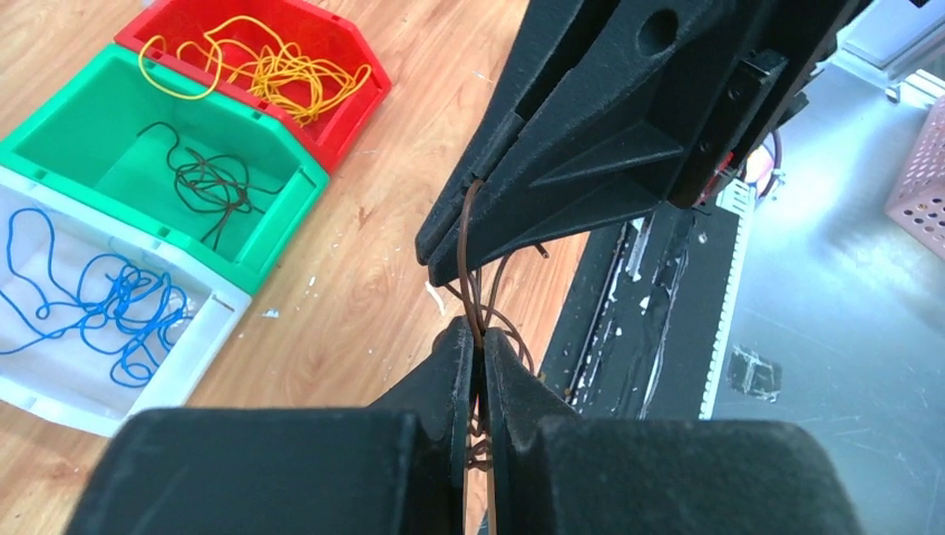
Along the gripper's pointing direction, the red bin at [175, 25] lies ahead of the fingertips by 32.7 cm.
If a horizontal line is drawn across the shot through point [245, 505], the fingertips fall above it.
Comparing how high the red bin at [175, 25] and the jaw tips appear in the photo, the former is higher.
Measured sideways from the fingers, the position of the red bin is 26.1 cm left.
